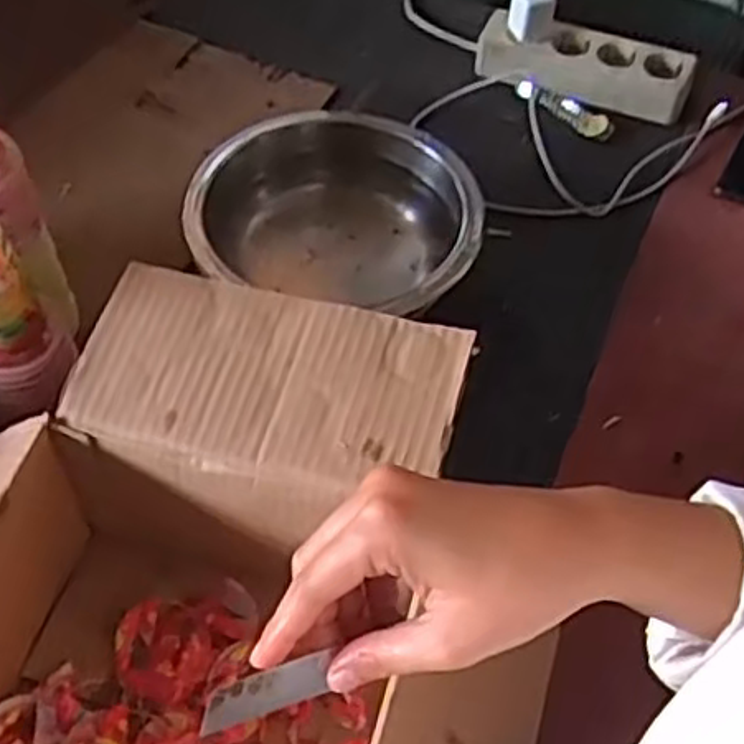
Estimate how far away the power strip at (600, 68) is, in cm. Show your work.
Endpoints: (476, 41), (690, 93)
True size ≈ 20.6 cm
Apparent size = √((690 - 476)² + (93 - 41)²) = 220 px
Focal length ≈ 980 px
Depth = focal length · true size / apparent size = 980 · 20.6 / 220 = 91.8 cm
